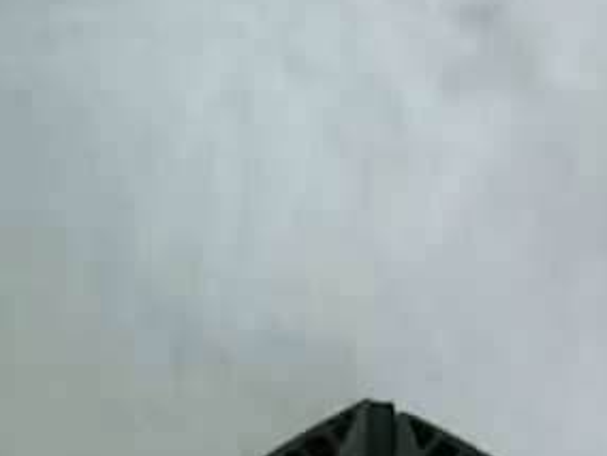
[request] If I drew a straight line from the surface at 125,161 to the surface at 242,245, how long would it be?
[reply] 2.5 cm
[request] Please tell me the depth of the surface at 125,161 as seen from the camera.
[reply] 16.8 cm
[request] How far away does the surface at 548,401 sit from the point where this was shot?
[reply] 14.3 cm
[request] Let me know the depth of the surface at 242,245.
[reply] 16.0 cm
[request] depth of the surface at 201,78 relative to the surface at 494,454, how much more
[reply] 2.6 cm
[request] From where this photo was taken, how far away is the surface at 120,101?
[reply] 17.1 cm
[request] What's the as-the-crow-flies distance from the surface at 548,401 to the surface at 120,101?
[reply] 8.7 cm
[request] What is the direct line distance between the surface at 494,454 and the surface at 223,262?
[reply] 5.4 cm
